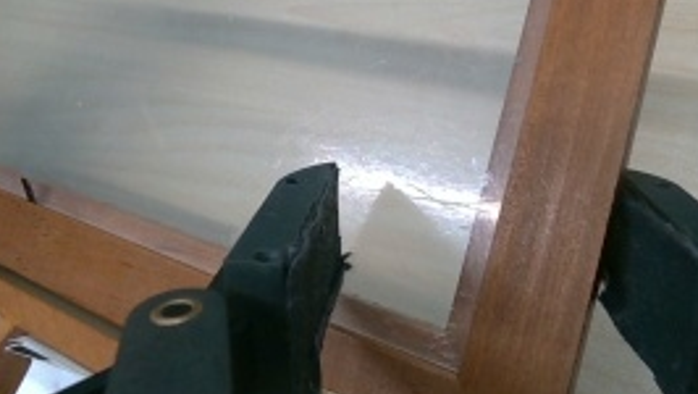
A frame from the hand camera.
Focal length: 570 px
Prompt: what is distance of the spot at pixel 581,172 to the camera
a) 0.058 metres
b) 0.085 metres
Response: b)

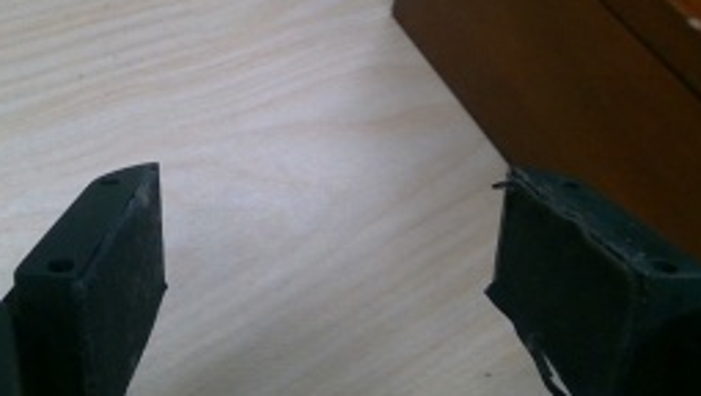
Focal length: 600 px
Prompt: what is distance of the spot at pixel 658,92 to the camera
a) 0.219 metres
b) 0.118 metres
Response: b)

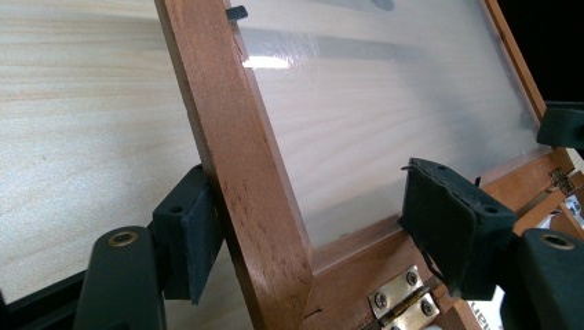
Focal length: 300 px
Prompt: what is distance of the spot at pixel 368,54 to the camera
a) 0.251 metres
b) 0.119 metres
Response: a)

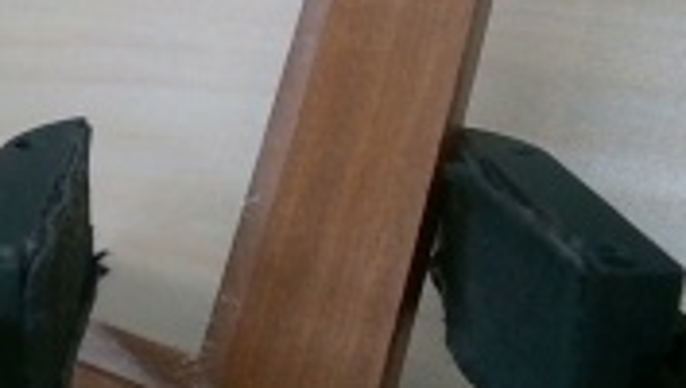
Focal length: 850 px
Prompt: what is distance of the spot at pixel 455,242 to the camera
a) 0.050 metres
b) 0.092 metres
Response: b)

